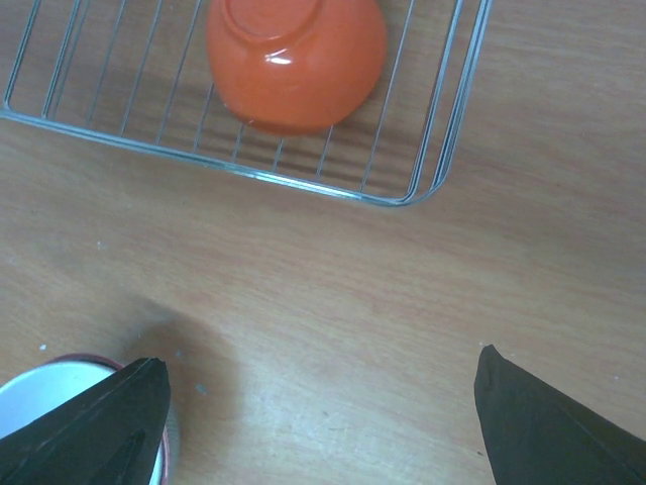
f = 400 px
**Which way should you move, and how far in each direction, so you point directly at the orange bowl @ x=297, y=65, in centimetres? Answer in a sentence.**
Shift it 1.5 centimeters left and 6.4 centimeters up.

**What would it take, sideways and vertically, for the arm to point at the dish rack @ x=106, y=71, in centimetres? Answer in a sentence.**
Shift it 17.8 centimeters left and 5.6 centimeters up.

